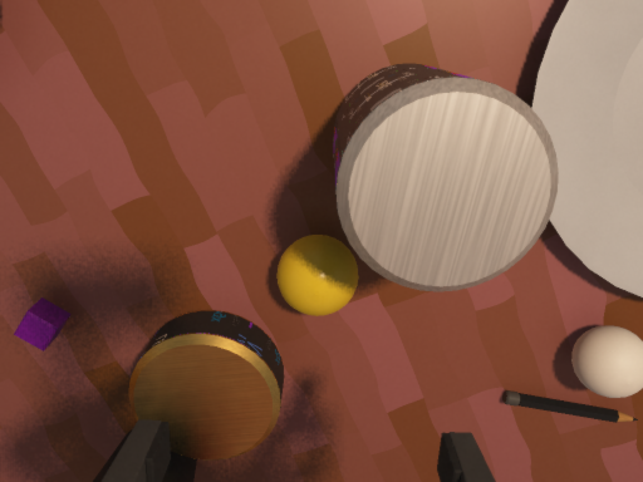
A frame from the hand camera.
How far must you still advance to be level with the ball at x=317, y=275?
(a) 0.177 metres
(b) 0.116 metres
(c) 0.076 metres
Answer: (b)
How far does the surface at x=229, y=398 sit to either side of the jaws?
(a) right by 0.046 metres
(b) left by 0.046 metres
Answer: (b)
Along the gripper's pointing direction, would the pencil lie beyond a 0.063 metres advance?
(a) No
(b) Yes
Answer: (b)
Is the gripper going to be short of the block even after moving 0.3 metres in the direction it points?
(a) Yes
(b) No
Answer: (b)
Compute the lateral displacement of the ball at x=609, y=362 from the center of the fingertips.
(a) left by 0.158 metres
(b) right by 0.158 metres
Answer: (b)
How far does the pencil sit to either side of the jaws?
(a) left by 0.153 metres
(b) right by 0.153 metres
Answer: (b)
